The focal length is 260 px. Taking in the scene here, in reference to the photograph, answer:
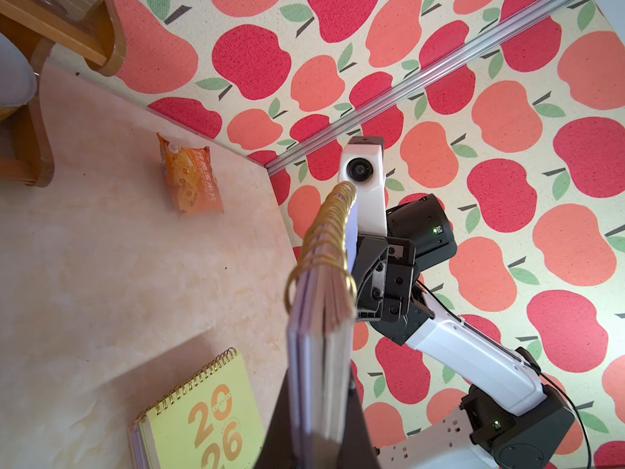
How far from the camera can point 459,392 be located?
2.394ft

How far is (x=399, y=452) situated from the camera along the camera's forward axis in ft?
1.55

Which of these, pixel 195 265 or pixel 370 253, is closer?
pixel 370 253

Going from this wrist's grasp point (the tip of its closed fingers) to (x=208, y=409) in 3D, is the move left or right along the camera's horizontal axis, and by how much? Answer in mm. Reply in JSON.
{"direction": "left", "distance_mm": 120}

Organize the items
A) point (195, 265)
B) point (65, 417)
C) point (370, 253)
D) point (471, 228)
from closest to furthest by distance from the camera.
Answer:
1. point (370, 253)
2. point (65, 417)
3. point (195, 265)
4. point (471, 228)

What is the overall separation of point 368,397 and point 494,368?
595 millimetres

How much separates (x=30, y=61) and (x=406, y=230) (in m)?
0.39

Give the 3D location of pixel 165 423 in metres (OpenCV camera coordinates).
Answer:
(-0.147, 0.176, 0.259)

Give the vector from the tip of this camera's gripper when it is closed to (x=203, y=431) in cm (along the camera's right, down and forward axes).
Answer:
(-12.0, 15.7, 19.7)

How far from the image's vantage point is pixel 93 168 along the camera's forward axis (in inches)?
13.34

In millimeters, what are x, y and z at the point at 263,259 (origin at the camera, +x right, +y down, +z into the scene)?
(-122, 57, 641)

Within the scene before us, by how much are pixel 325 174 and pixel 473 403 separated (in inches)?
26.30

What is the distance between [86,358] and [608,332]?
98.9 centimetres

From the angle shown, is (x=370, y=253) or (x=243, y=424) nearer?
(x=370, y=253)

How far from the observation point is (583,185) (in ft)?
2.11

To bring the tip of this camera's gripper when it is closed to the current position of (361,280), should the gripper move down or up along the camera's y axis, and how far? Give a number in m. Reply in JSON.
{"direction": "up", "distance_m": 0.019}

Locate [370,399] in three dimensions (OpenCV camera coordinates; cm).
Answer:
(17.7, 47.0, 81.4)

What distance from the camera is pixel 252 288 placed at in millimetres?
559

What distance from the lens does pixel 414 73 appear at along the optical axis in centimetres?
75.7

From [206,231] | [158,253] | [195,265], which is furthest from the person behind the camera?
[206,231]

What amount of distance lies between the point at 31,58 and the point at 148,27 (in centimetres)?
18.6

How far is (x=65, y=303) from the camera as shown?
262 mm

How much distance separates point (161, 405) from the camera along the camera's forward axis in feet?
0.86

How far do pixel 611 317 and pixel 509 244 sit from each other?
9.70 inches

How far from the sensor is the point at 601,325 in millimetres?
630

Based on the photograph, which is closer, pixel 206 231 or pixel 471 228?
pixel 206 231

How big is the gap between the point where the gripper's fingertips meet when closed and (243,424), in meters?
0.32
